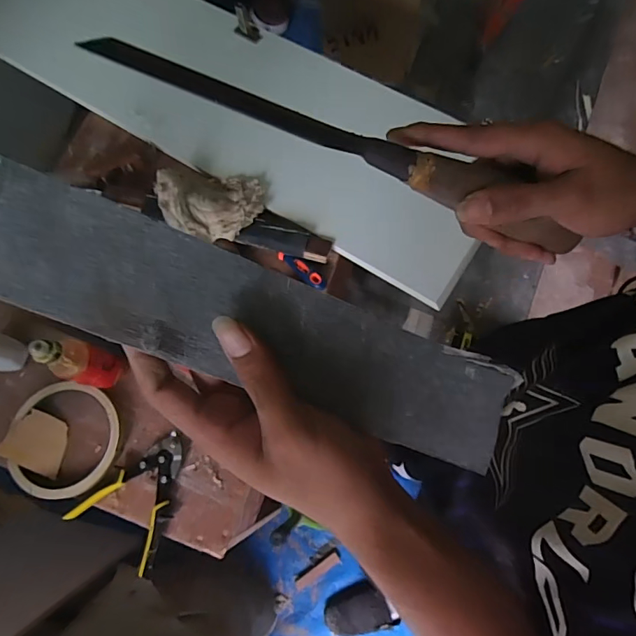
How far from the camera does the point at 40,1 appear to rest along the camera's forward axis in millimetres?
954

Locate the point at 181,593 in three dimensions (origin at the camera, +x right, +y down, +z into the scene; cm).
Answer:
(-29.3, 59.1, 97.7)

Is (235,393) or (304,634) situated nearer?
(235,393)

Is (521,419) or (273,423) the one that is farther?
(521,419)

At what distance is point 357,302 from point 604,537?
1.288 meters

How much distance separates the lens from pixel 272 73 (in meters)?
0.942

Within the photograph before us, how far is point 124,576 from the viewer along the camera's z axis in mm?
921

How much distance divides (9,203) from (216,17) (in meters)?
0.909

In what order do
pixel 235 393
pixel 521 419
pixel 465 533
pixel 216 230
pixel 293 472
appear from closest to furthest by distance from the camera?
1. pixel 293 472
2. pixel 235 393
3. pixel 521 419
4. pixel 465 533
5. pixel 216 230

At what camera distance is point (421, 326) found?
149.2cm

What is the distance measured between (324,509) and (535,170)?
242mm

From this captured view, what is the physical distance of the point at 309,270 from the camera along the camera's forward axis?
2.564ft

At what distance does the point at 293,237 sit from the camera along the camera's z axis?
78.9 cm

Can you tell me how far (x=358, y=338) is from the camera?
10.84 inches

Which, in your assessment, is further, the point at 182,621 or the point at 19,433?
the point at 182,621

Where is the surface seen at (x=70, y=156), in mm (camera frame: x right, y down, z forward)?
(-508, -332, 935)

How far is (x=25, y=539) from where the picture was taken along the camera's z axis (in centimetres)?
110.6

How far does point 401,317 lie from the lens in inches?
59.19

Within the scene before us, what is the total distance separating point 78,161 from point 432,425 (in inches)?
36.51

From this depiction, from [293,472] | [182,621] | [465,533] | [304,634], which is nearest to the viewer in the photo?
[293,472]

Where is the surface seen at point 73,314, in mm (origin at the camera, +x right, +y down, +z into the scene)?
(-124, -2, 230)

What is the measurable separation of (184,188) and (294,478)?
67.4cm

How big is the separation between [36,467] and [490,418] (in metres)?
0.705
